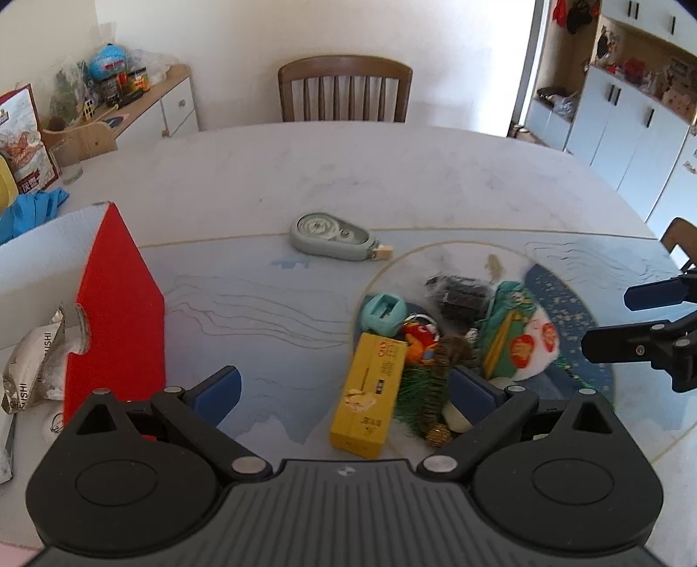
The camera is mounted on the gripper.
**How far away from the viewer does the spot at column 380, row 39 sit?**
87.4 cm.

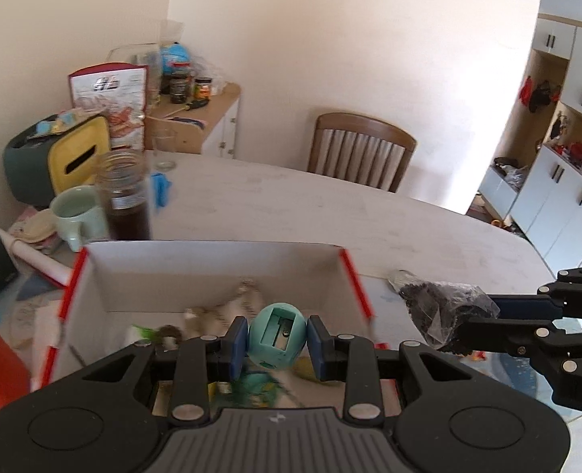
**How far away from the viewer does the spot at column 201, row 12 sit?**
91.0 cm.

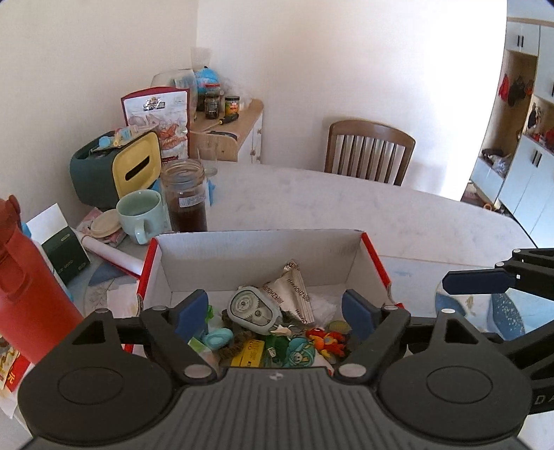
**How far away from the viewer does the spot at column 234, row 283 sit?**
36.7 cm.

